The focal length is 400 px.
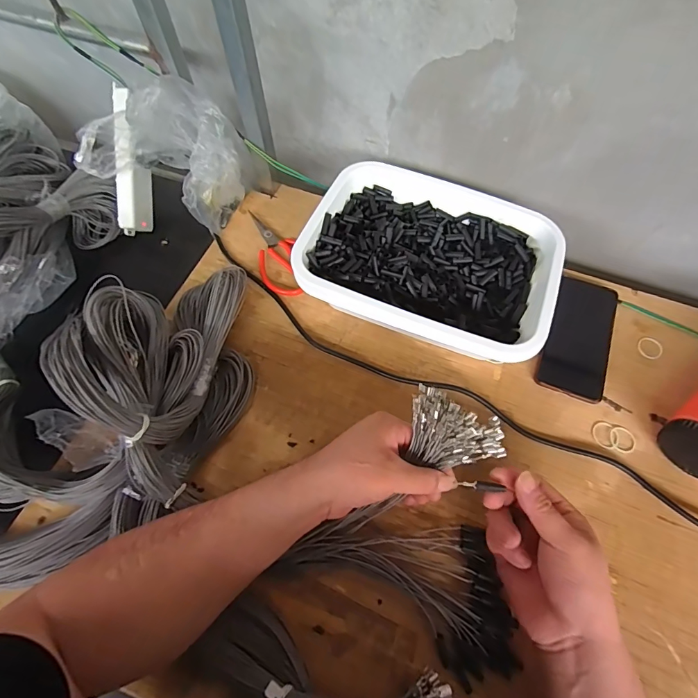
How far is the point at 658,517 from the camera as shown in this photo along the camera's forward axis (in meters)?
0.410

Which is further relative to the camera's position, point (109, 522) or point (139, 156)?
point (139, 156)

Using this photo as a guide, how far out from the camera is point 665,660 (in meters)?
0.358

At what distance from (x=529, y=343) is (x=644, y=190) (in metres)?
0.267

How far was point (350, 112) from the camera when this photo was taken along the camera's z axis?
554 millimetres

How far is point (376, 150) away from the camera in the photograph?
58.3 centimetres

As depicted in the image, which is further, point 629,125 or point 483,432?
point 629,125

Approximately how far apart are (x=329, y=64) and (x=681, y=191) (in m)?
0.463

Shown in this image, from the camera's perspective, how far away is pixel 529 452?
443 millimetres

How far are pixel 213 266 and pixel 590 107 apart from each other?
498 mm

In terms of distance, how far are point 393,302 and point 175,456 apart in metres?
0.288

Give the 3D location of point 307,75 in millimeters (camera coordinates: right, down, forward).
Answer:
(-54, -364, 531)

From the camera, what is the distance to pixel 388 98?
51.3cm

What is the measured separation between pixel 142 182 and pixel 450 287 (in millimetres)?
486

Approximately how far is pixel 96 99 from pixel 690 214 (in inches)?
38.87

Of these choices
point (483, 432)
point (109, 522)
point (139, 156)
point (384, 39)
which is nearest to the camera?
point (483, 432)

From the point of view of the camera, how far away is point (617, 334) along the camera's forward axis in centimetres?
49.7

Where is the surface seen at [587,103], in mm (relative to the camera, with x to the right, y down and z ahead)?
(263, -270, 427)

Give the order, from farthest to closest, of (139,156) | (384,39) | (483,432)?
(139,156)
(384,39)
(483,432)

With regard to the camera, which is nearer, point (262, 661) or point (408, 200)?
point (262, 661)

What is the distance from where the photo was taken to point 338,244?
1.581 feet

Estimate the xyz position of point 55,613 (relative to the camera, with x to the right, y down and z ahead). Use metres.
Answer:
(-0.219, 0.197, 0.314)

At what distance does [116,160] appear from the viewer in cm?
58.7
